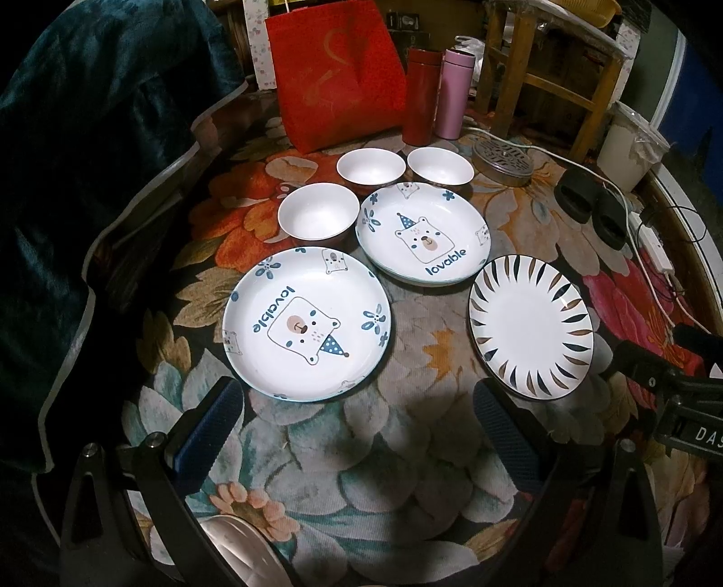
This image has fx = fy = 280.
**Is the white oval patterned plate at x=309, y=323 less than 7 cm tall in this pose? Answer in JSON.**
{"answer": true}

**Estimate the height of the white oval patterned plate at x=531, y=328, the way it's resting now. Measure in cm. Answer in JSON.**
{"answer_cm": 2.3}

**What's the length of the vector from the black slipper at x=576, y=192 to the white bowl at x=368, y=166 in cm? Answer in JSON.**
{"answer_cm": 43.8}

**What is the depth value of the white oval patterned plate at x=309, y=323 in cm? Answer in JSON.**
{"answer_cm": 31.8}

